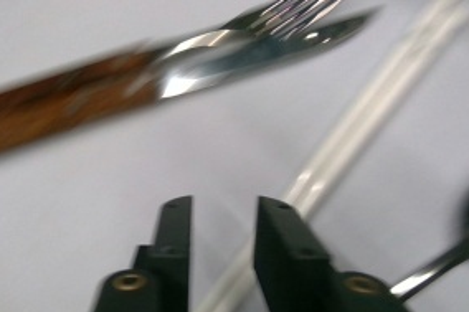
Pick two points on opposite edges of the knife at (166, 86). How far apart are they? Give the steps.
Real size ~ 1.6 cm
Edges: (161, 66), (170, 98)
Apparent size = sqrt((170 - 161)**2 + (98 - 66)**2) = 33 px
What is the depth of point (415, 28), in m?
0.163
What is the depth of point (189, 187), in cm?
14.8
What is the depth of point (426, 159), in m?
0.139
